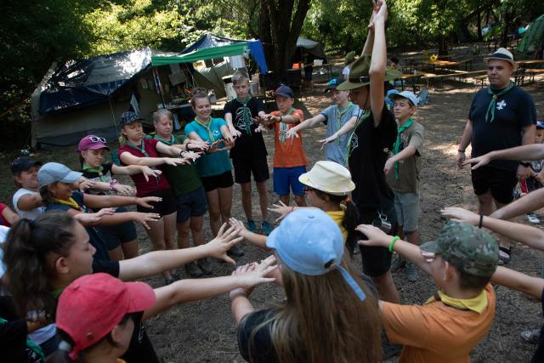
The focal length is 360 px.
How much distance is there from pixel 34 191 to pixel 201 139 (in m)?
1.73

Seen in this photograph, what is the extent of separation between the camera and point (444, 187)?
593 cm

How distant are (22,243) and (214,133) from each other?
2.79 metres

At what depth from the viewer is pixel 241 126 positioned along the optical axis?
4.61m

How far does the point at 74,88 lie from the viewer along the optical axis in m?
11.3

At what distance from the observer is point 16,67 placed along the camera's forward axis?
12.1 m

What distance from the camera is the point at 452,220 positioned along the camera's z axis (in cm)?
187

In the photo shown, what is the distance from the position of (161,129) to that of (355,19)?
2684 cm

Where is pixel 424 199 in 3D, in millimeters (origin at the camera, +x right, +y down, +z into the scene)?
(2351, 275, 5574)

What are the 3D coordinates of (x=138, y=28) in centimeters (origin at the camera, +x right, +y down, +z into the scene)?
(-669, -769, 1819)

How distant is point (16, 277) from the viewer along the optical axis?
1.63 m

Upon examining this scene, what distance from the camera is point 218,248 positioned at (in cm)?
212

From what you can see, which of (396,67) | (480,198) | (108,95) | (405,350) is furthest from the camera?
(396,67)

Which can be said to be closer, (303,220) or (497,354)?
(303,220)

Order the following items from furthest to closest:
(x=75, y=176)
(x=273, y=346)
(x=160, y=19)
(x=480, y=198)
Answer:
(x=160, y=19) > (x=480, y=198) > (x=75, y=176) > (x=273, y=346)

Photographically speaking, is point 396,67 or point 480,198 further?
point 396,67

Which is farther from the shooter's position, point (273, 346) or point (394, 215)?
point (394, 215)

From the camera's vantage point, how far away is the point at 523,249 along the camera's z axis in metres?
4.12

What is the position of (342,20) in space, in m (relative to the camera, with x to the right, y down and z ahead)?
(5.50, -12.44, 28.02)

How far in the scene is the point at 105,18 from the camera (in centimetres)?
1694

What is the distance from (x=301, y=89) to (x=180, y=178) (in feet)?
48.5

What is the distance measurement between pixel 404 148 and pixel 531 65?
1546cm

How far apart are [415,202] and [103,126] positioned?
37.7 ft
